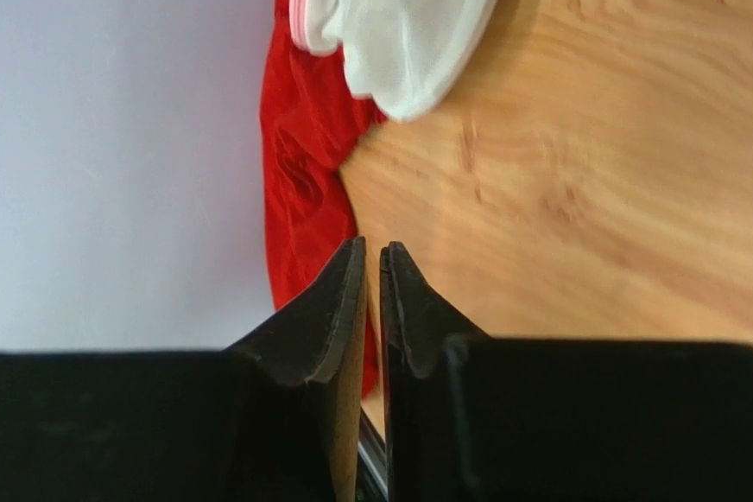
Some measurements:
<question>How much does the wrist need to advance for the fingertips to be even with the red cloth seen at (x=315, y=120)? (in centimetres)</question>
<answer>26.9 cm</answer>
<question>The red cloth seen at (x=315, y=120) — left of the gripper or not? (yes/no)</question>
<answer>yes</answer>
